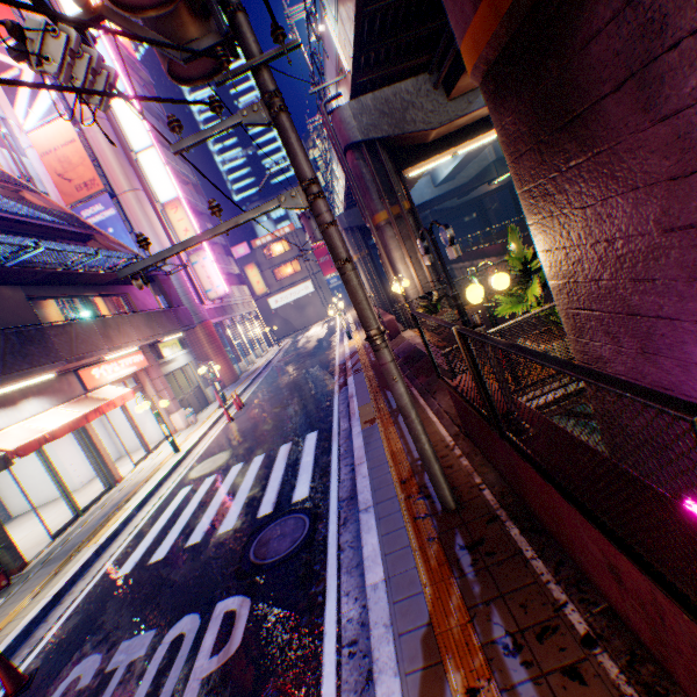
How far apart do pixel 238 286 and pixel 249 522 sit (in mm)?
31011

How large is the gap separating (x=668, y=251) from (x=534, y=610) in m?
3.14

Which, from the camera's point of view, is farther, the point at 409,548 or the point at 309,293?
the point at 309,293

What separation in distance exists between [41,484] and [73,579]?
9528 millimetres

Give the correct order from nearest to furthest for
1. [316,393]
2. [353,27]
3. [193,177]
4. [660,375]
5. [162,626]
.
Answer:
[660,375]
[162,626]
[353,27]
[316,393]
[193,177]

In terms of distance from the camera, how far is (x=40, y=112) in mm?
20976

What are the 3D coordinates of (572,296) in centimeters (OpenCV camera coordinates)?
(274, -64, 456)

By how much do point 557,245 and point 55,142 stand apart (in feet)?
91.4

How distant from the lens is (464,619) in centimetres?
329

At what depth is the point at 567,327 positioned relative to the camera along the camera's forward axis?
4971 mm

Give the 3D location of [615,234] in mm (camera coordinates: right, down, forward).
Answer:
(2495, -1072, 3473)

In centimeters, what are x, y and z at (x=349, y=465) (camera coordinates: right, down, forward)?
(1, 230, 736)

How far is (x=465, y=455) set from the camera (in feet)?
18.4

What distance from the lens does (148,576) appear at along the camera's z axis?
665cm

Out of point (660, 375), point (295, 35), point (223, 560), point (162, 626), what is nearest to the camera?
point (660, 375)

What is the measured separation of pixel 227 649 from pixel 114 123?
28.6 m

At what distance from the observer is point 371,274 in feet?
123

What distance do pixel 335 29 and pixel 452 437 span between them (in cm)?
1328

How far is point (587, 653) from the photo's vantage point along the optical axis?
2.68m

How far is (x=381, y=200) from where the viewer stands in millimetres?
15068

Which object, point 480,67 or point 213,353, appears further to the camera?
point 213,353

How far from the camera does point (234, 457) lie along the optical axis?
1093cm

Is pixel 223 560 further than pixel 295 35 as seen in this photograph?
No
